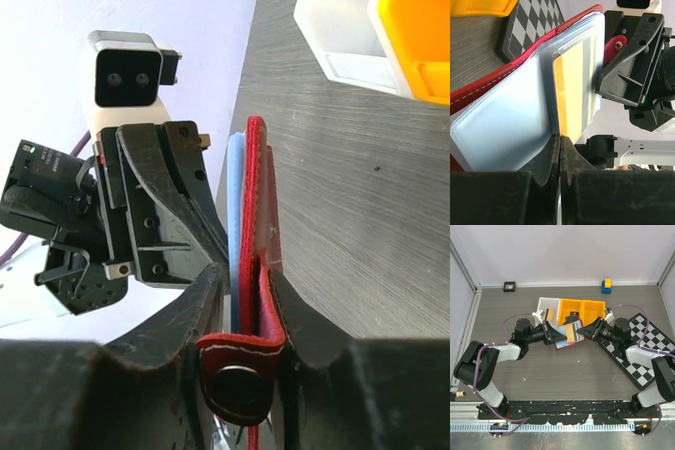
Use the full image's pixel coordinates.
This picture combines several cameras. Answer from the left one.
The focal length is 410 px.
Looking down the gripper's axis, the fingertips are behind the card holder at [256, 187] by 0.010m.
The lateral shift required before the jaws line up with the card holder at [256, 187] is 0.005m to the right.
